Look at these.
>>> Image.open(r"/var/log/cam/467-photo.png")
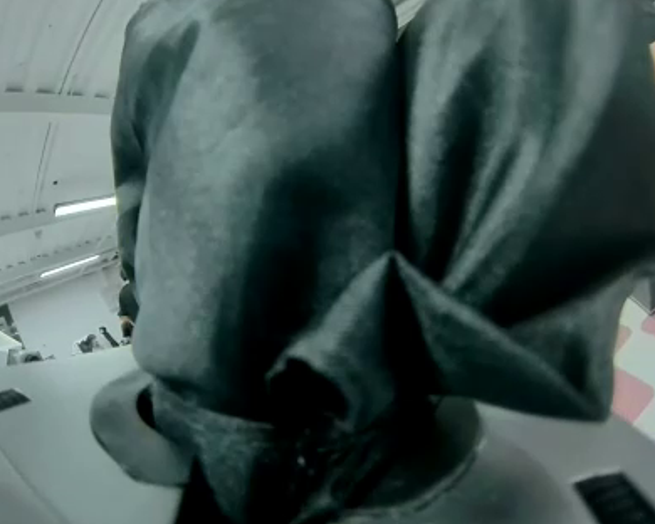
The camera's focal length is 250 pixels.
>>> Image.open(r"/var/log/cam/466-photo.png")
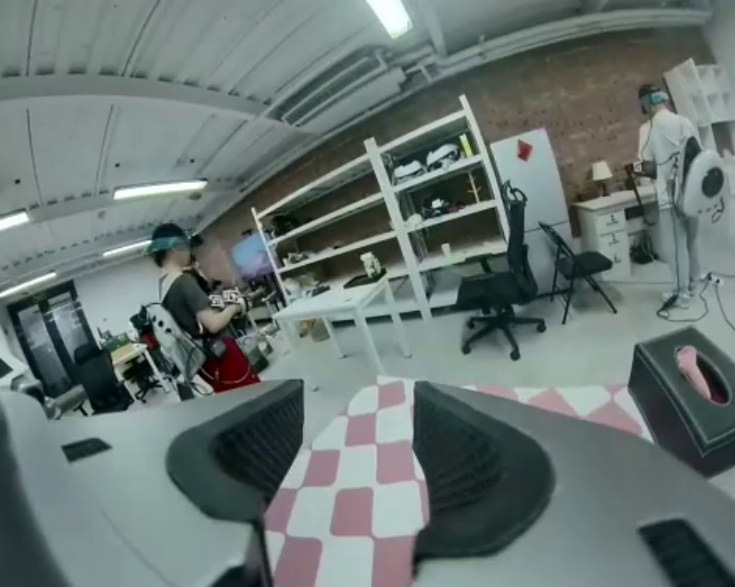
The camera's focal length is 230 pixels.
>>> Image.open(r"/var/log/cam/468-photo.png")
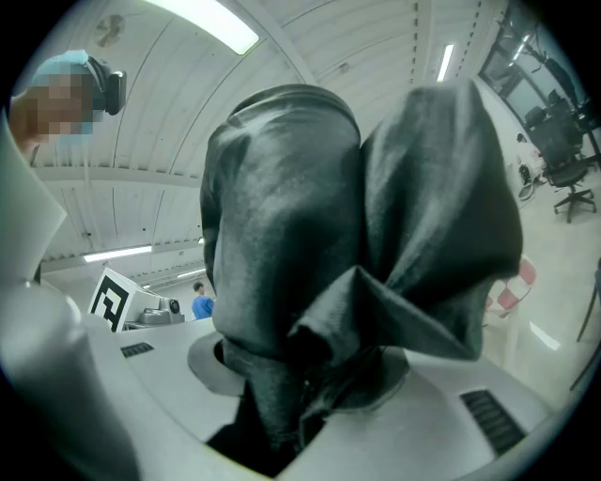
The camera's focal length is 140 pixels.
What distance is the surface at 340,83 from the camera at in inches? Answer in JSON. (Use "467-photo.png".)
{"answer_in": 3.2}
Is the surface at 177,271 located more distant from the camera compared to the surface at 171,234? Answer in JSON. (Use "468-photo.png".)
{"answer": true}
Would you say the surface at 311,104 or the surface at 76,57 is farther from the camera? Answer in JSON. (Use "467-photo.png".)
{"answer": "surface at 76,57"}
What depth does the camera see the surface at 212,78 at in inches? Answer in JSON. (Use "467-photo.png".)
{"answer_in": 3.0}
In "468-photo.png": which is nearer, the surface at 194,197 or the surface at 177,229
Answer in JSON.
{"answer": "surface at 194,197"}
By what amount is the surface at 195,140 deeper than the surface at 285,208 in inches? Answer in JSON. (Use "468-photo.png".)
{"answer_in": 46.8}
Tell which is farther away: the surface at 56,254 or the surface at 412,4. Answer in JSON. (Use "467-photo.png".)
{"answer": "surface at 56,254"}
